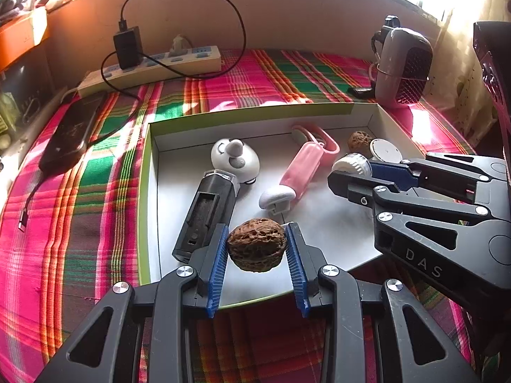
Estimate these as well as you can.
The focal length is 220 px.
- Suppose a depth-based mist overlay is applied to the picture. Which of the walnut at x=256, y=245 or the white toy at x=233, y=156 would be hidden less by the mist?
= the walnut
- With only the camera's flash as light, would the walnut receive more flash light than the white toy?
= yes
